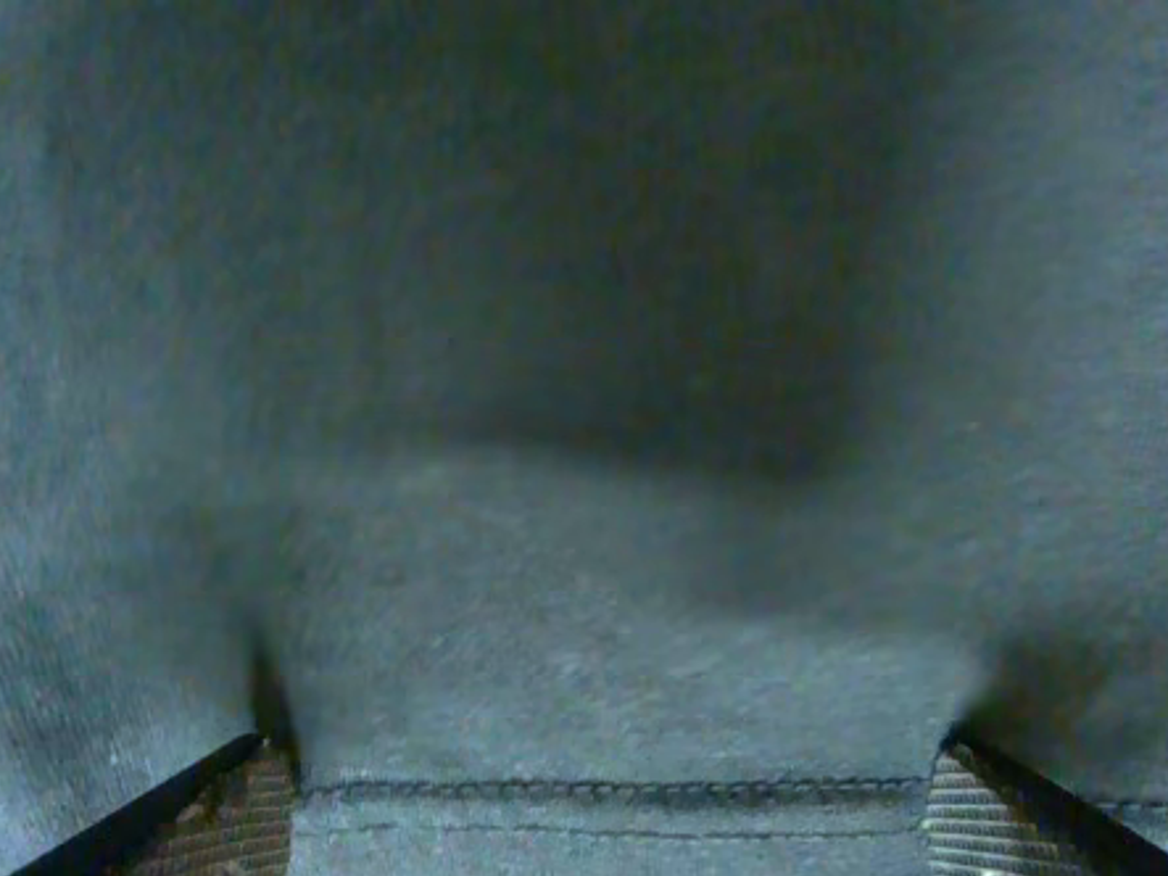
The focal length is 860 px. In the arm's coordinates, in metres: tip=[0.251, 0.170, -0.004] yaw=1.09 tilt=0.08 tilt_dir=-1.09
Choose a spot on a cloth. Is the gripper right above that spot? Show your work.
Cloth: pixel (742, 383)
Spot straight below the gripper: (610, 752)
Gap right in the picture ~ 0.012 m
Gap up in the picture ~ 0.046 m
Picture right, in the arm's axes = (cos(yaw), sin(yaw)) = (cos(1.09), sin(1.09)) = (0.462, 0.887)
Picture up, in the arm's axes = (-sin(yaw), cos(yaw)) = (-0.887, 0.462)
Move = gap right * picture right + gap up * picture up = 0.012 * (0.462, 0.887) + 0.046 * (-0.887, 0.462) = (-0.035, 0.032) m
New position = tip + move = (0.251, 0.170) + (-0.035, 0.032) = (0.216, 0.202) m
Length of the move = sqrt((-0.035)**2 + 0.032**2) = 0.047 m
Lined up (within 0.02 m)? 0.047 >= 0.02, so no
